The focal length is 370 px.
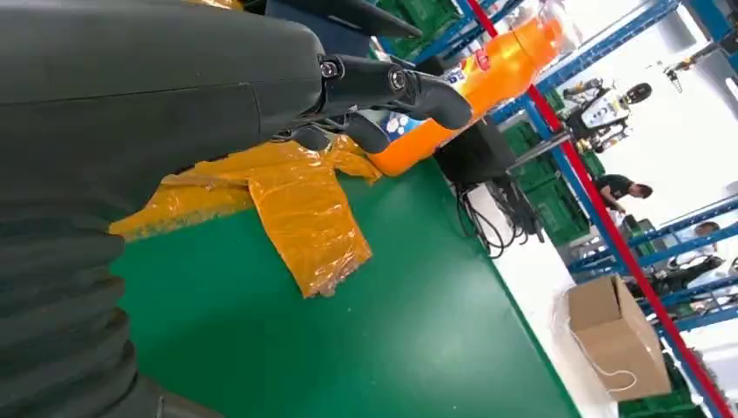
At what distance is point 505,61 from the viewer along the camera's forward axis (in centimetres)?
42.5

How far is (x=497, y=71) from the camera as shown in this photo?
429 millimetres

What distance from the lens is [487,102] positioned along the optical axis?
1.470ft

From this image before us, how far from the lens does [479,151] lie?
0.69 meters

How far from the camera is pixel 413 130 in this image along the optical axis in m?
0.48

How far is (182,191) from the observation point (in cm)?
28.9

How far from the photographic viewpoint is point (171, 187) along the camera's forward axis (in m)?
0.28
